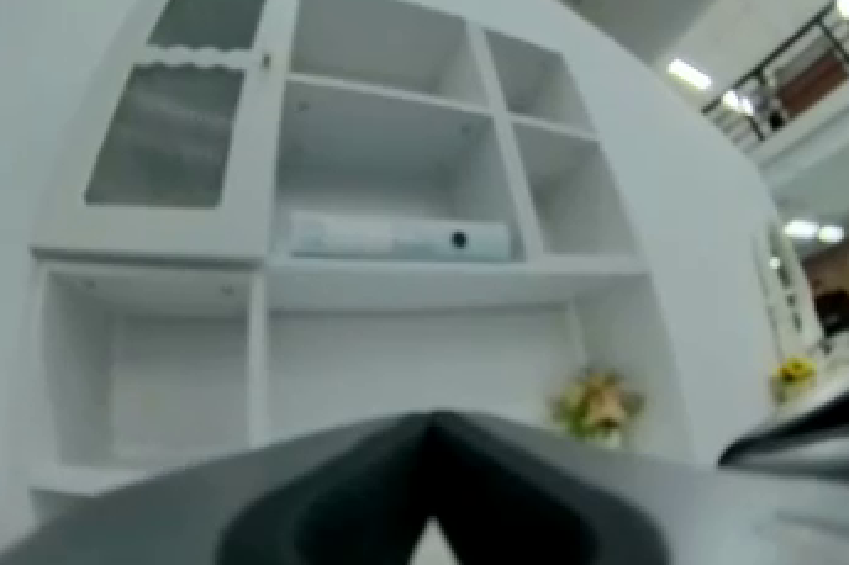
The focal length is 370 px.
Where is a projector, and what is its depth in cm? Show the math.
Position in the image: (393, 240)
Edge pixels: (284, 233), (511, 244)
Apparent size = √((511 - 284)² + (244 - 233)²) = 227 px
Physical size ≈ 32.7 cm
Depth = focal length · physical size / apparent size = 370 · 32.7 / 227 = 53.3 cm
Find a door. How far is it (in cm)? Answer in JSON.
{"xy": [181, 104], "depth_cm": 47.1}
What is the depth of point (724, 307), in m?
1.177
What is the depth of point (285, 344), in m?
0.611
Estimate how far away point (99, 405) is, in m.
0.430
